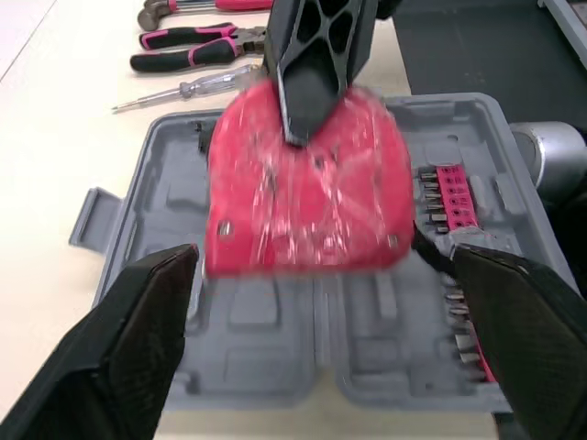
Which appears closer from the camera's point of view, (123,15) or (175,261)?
(175,261)

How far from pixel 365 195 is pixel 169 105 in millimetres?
270

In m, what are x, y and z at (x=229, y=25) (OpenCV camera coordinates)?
(-0.060, -0.185, 0.337)

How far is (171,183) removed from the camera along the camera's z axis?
0.245 metres

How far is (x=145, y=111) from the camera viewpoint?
30.7 centimetres

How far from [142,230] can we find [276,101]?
0.164 m

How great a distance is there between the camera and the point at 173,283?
3.29 inches

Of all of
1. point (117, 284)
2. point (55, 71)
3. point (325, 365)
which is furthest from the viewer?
point (55, 71)

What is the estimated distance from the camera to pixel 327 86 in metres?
0.094

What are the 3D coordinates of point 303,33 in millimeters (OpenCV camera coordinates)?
(2, -49, 94)

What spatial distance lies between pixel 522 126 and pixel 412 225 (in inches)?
11.45

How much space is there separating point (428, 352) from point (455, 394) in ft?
0.071

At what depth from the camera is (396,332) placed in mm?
183

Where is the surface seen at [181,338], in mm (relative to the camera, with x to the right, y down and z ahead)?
(-27, 28, 86)

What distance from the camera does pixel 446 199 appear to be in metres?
0.210

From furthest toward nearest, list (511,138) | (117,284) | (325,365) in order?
(511,138) → (325,365) → (117,284)

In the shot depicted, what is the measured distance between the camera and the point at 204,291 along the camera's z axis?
0.666 ft

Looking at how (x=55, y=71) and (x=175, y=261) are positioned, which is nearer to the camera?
(x=175, y=261)

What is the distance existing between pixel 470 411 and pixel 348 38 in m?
0.153

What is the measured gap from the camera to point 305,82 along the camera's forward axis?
0.305 feet

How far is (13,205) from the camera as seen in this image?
0.264m

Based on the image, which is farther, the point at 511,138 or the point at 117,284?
the point at 511,138

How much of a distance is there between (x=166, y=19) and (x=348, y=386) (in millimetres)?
410
